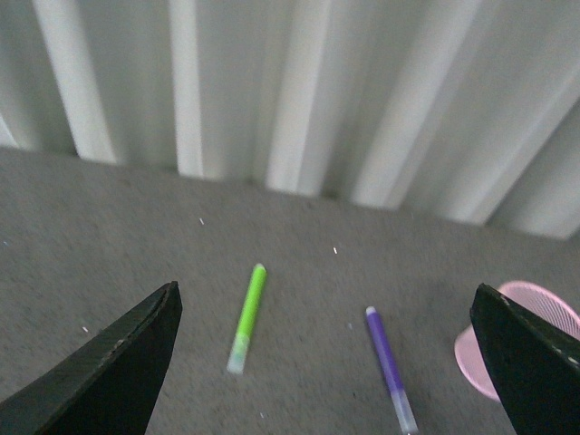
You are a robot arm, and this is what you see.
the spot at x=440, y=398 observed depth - 0.378 m.
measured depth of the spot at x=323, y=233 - 0.534 m.
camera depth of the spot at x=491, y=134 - 0.537 m.
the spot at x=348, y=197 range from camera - 0.630 m.
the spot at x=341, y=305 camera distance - 0.441 m.
